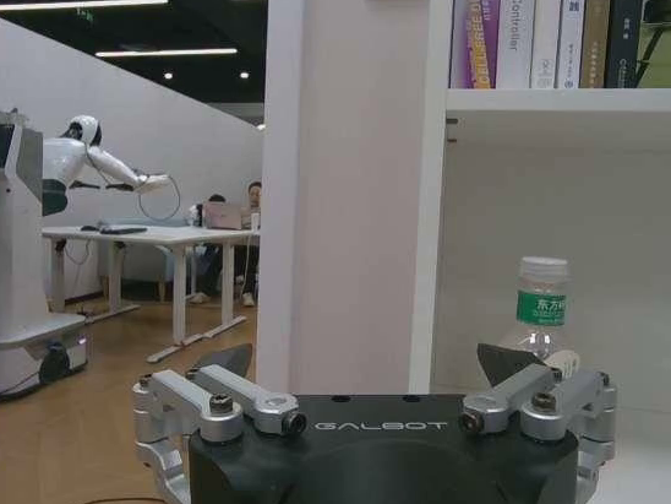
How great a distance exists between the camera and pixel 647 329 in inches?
23.71

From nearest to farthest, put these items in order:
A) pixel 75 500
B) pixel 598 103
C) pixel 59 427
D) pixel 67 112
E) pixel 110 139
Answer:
pixel 598 103 < pixel 75 500 < pixel 59 427 < pixel 67 112 < pixel 110 139

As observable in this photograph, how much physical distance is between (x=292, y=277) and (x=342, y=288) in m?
0.075

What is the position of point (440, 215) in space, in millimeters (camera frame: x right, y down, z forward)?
(89, -32, 412)

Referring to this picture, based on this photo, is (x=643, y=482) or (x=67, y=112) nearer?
(x=643, y=482)

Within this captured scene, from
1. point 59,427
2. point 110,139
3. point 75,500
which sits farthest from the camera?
point 110,139

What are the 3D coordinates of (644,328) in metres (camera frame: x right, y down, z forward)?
(0.389, 0.096, 0.603)

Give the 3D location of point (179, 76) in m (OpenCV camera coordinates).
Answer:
(-2.181, -2.445, 6.659)

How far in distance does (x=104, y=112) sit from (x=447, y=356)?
14.717 feet

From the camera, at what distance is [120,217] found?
4.355 metres

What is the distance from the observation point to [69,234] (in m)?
3.011

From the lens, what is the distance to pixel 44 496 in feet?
5.157

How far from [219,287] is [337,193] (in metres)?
4.007

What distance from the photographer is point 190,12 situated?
6.275 metres

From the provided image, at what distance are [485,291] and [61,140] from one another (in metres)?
2.656

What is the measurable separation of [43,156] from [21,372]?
1.089m

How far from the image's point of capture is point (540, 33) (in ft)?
1.413

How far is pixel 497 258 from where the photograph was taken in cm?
63.4

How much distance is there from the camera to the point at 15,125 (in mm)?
2167

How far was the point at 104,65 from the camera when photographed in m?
4.273

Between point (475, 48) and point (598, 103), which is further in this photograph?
point (475, 48)

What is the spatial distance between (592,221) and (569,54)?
25.3cm
